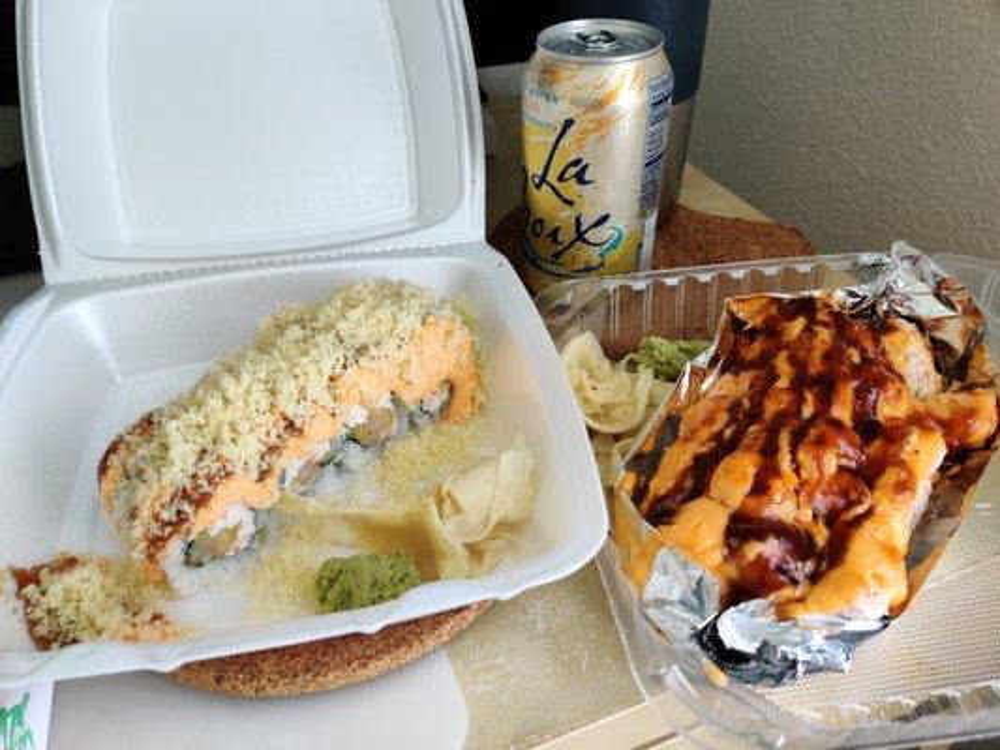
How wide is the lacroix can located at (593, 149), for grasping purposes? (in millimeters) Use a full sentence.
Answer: Width-wise, the lacroix can located at (593, 149) comes in at 63 mm.
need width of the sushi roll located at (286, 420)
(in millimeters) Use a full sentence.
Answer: A gripper closing on the sushi roll located at (286, 420) needs an opening of about 58 mm.
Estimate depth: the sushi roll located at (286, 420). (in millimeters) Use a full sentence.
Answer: From where the picture was taken, the sushi roll located at (286, 420) is about 522 mm away.
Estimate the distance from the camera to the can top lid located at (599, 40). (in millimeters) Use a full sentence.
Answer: From the viewpoint of this photo, the can top lid located at (599, 40) is 566 mm away.
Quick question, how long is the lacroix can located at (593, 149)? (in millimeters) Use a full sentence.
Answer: In the real world, the longest dimension of the lacroix can located at (593, 149) is about 114 mm.
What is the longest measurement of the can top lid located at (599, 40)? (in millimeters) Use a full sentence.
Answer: The longest visible dimension of the can top lid located at (599, 40) is 54 mm.
